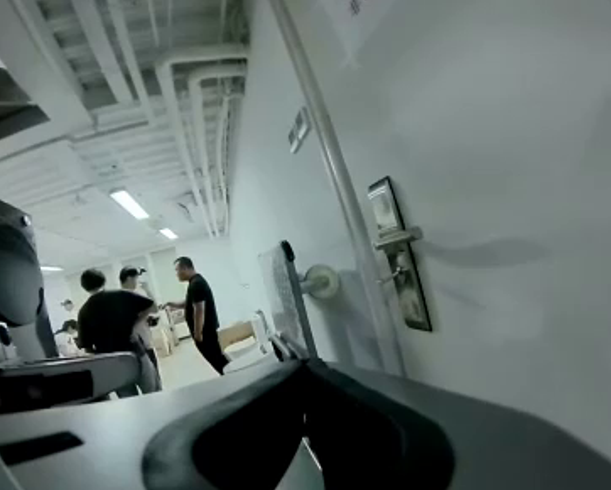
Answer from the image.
1. Quick one: point (389, 303) nearer the lens than point (122, 102)? Answer yes or no.
Yes
2. how much behind point (530, 217) is point (157, 110)
Say it as you would aloud.
One hundred thirty-five centimetres
3. Which has the larger distance to the camera, point (426, 228) or point (164, 215)?
Point (164, 215)
4. Is point (306, 110) out past 60 centimetres from the camera? Answer yes or no.
Yes
5. Give an estimate of the distance between point (164, 215) and point (306, 110). Say it as you would aloud.
Four hundred seven centimetres
6. What is the true 3D distance from point (426, 228) to point (530, 217)? Say it as you would aloud.
Nineteen centimetres
